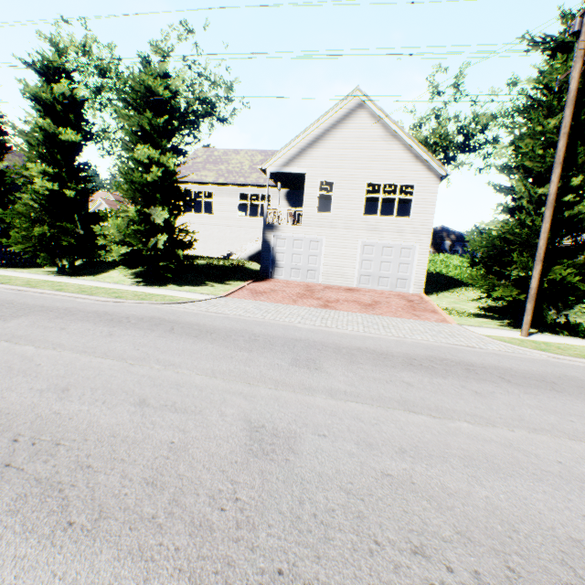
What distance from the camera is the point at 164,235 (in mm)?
13844

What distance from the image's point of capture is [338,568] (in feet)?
7.32

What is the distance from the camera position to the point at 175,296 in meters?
12.2

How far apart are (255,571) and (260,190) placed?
78.7ft

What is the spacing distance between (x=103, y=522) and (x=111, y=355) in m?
4.02

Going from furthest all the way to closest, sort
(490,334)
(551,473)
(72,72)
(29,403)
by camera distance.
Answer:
1. (72,72)
2. (490,334)
3. (29,403)
4. (551,473)

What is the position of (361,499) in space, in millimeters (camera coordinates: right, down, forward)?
(678, 2035, 2875)

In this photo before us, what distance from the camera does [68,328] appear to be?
7184mm

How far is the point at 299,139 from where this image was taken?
1744 centimetres

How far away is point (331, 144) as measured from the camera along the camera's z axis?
17500 millimetres

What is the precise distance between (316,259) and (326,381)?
13628 millimetres

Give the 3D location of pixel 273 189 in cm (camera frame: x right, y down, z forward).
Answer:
(-150, -825, 2347)

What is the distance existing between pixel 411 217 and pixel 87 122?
761 inches

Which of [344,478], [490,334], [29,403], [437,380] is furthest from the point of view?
[490,334]

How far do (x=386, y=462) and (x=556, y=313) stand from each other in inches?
454

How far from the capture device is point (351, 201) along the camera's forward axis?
57.9ft

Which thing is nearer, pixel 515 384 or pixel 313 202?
pixel 515 384

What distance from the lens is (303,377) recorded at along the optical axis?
18.3ft

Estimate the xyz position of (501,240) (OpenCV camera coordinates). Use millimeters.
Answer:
(8987, -2222, 12586)

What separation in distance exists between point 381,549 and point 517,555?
3.80 feet

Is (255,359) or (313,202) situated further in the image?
(313,202)

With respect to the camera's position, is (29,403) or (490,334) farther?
(490,334)

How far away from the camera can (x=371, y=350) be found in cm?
752
